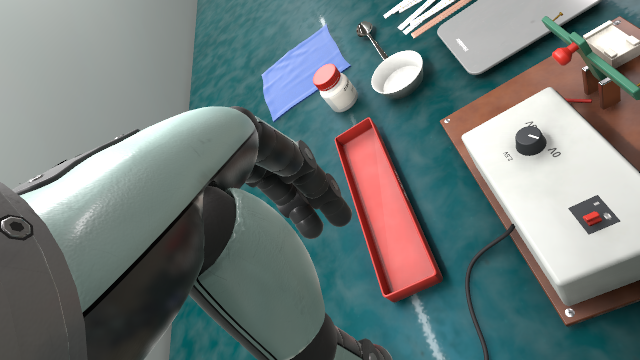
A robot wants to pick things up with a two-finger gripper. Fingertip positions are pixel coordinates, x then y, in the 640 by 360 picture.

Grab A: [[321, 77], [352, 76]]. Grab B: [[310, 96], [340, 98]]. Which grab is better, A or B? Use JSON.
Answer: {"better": "A", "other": "slips"}

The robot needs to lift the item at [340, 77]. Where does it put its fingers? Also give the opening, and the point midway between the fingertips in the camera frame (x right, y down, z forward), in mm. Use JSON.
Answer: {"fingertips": [[317, 98], [348, 72]], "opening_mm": 80, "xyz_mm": [26, -192, 776]}

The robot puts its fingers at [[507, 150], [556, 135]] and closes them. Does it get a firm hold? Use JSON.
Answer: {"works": true}

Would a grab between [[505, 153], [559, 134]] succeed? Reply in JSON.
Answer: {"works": true}

